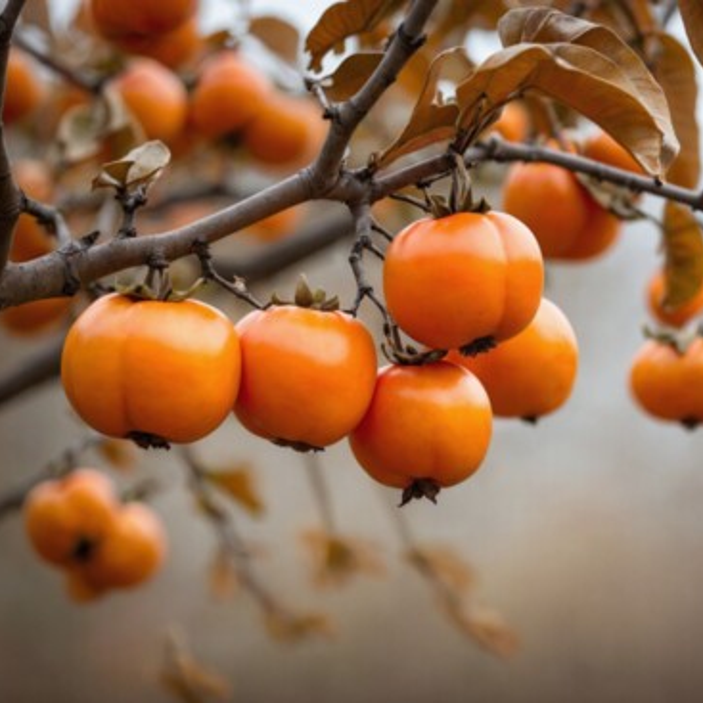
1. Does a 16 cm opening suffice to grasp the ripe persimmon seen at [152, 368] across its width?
Yes.
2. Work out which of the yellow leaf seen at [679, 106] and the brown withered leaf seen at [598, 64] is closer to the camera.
The brown withered leaf.
